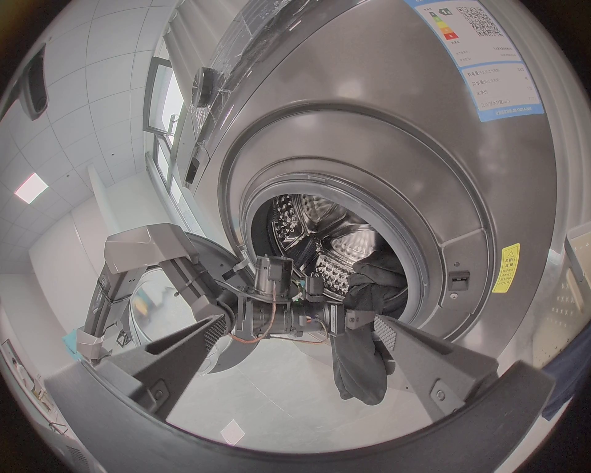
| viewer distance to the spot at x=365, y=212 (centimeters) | 13.9 |
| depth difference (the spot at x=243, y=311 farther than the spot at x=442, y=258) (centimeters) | 8.1 |
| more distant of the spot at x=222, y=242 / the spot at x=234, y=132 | spot at x=222, y=242 |
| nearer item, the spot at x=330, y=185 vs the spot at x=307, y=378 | spot at x=330, y=185 |
